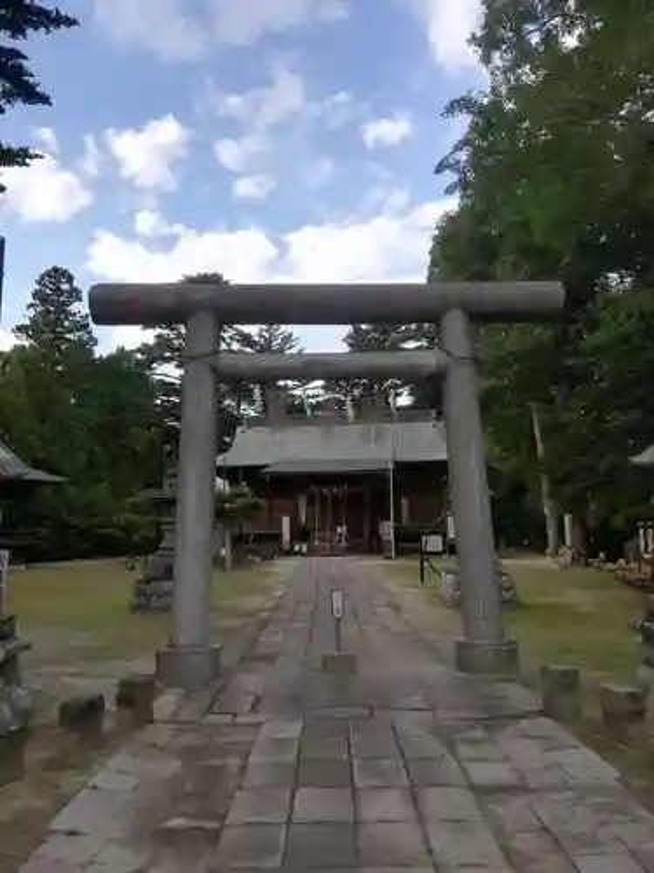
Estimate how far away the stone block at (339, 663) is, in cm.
818.0
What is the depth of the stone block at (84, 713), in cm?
568.4
